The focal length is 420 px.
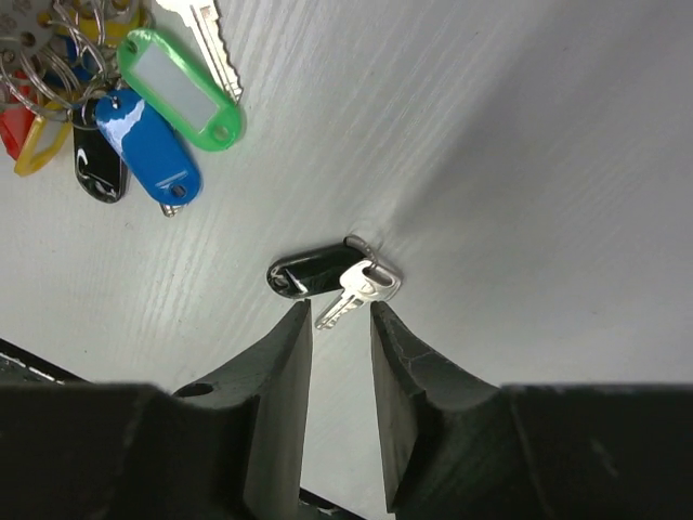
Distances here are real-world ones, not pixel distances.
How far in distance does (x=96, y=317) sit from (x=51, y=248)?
0.048 meters

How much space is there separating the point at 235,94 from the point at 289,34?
0.029 m

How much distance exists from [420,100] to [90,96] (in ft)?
0.374

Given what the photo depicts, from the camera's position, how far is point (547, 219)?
5.94 inches

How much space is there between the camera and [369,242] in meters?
0.172

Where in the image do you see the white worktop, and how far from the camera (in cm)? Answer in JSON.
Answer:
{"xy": [520, 163], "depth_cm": 14.2}

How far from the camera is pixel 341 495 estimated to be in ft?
0.981

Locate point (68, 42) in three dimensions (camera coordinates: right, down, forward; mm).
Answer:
(-95, -75, 143)

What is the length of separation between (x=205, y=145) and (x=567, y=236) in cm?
13.8

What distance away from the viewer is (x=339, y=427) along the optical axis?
0.251 meters

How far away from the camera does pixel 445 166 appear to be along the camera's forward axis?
148 millimetres

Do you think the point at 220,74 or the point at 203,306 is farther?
the point at 203,306

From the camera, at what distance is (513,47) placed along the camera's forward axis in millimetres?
123

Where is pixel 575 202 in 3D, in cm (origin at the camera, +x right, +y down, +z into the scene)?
(7.9, -2.1, 14.5)

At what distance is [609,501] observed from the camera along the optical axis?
0.029 meters

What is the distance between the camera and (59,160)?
0.600 feet

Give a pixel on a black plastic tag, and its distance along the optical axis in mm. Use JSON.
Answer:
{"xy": [312, 270], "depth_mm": 181}

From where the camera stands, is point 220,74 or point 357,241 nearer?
point 220,74

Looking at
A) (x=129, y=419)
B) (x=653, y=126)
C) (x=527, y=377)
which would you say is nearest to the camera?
(x=129, y=419)
